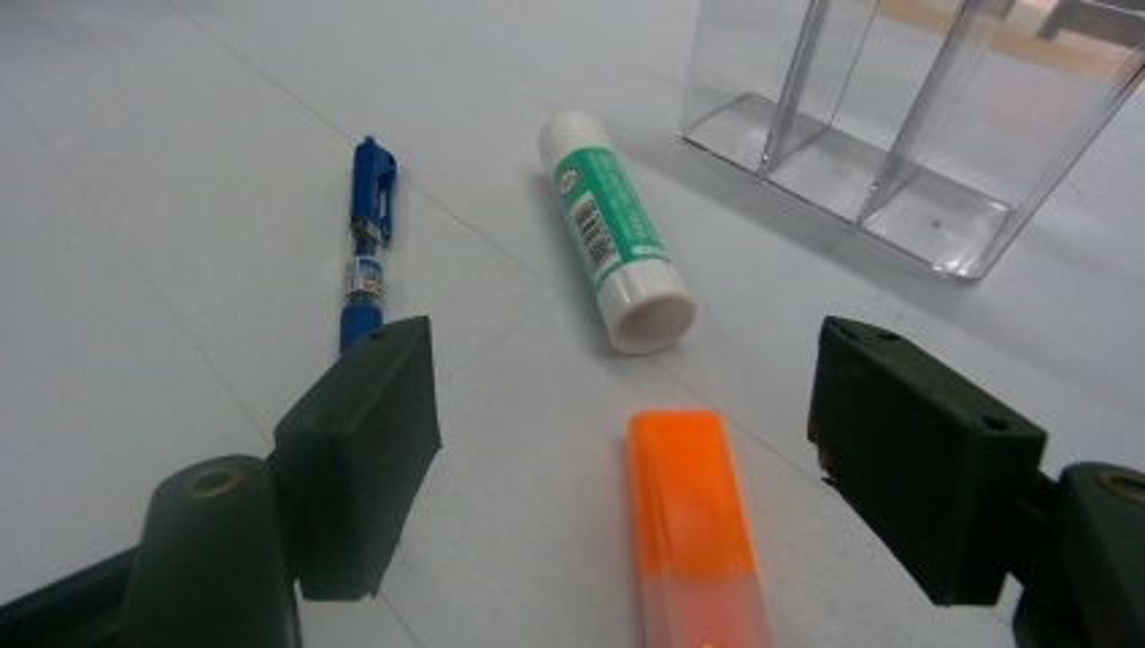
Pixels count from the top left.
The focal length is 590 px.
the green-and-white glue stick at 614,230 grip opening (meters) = 0.023
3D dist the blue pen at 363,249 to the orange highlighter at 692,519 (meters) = 0.131
